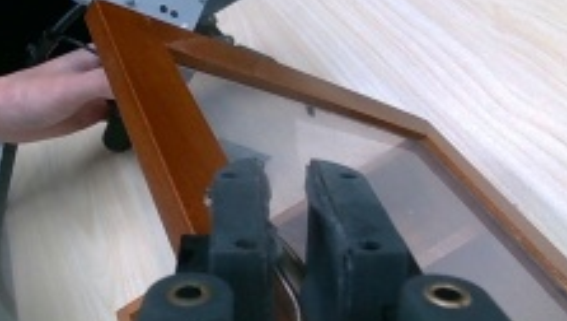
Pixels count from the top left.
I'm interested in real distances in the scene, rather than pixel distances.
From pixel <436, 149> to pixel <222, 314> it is 27 centimeters.
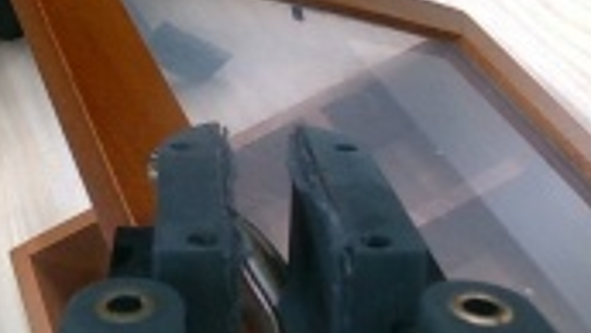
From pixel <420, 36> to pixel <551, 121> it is 6 centimeters.
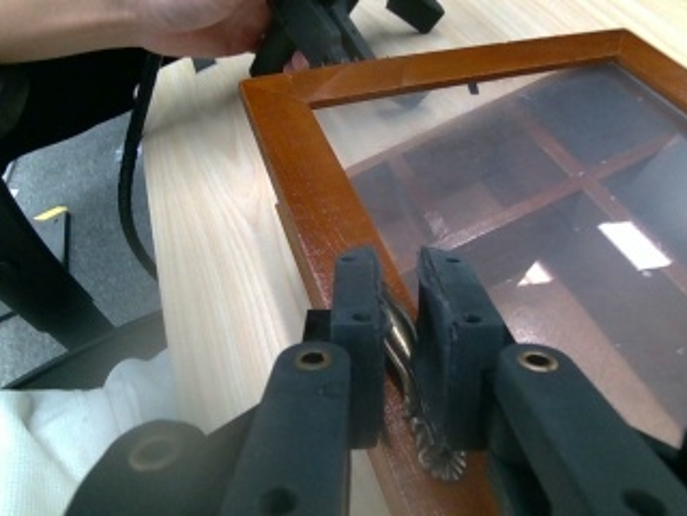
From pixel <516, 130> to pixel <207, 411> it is 21 centimeters.
